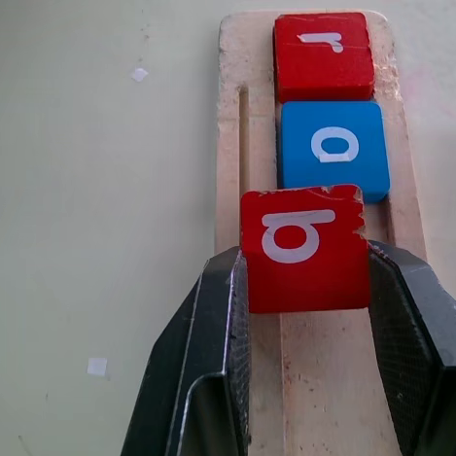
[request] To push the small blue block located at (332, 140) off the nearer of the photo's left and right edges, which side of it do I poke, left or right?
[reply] Left.
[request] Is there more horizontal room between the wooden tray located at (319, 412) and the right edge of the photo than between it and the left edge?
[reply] No.
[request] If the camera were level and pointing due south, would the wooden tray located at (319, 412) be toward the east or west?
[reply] West.
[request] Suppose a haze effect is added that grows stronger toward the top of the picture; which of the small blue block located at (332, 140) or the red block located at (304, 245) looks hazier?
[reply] The small blue block.
